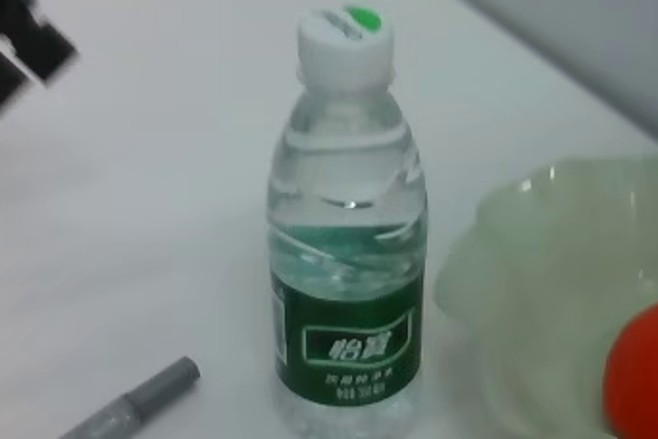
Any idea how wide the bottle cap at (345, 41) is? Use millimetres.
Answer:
30 mm
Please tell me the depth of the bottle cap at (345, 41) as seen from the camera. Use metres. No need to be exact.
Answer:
0.38 m
